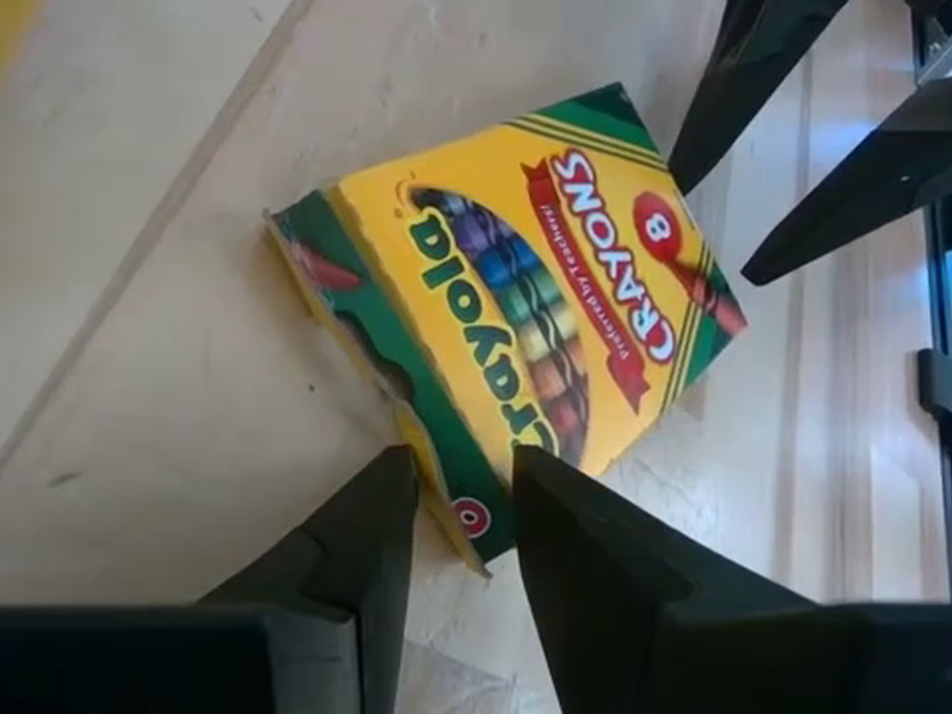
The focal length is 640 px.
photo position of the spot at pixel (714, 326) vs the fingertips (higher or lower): higher
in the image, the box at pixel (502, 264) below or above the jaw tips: above
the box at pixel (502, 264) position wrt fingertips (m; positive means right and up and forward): +0.01, +0.03, +0.01
